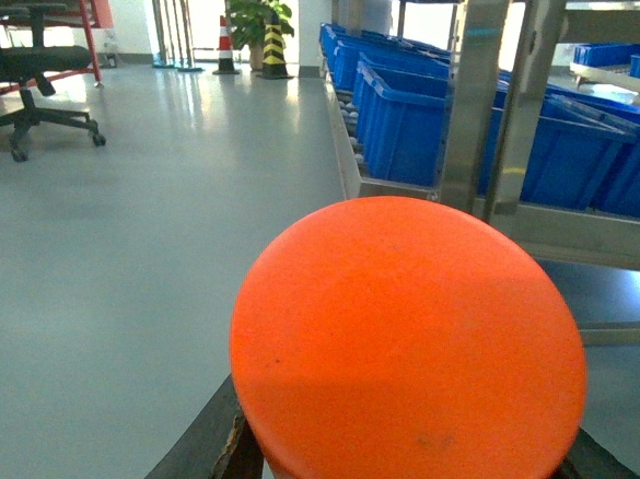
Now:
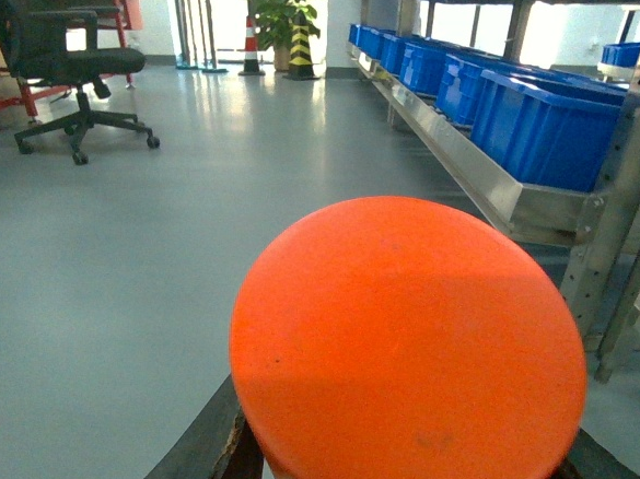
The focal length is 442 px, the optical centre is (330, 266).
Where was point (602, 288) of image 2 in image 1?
hidden
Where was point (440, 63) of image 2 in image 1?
[355, 61]
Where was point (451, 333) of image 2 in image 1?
moved
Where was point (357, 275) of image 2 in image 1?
moved
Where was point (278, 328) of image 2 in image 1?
moved
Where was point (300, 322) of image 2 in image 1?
moved
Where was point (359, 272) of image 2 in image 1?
moved
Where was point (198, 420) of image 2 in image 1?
on the gripper
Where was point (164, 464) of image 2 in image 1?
on the gripper
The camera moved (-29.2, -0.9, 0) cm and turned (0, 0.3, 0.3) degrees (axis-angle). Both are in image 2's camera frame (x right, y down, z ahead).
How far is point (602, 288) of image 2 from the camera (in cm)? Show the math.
In image 1: hidden, so can't triangulate
Depth: about 83.8 cm
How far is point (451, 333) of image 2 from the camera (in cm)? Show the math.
In image 1: it moved, so can't triangulate
Depth: about 6.3 cm
